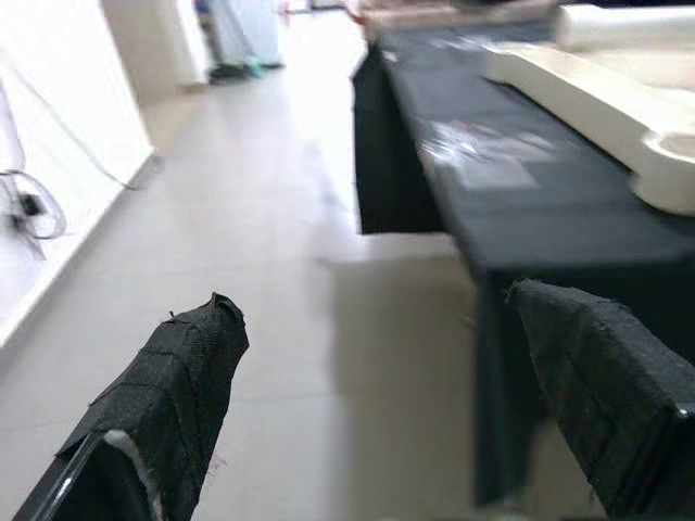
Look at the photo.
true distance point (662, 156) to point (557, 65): 0.282 m
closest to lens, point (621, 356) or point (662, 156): point (621, 356)
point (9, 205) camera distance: 1.220 m
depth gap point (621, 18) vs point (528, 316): 0.396 m
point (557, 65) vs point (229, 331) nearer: point (229, 331)
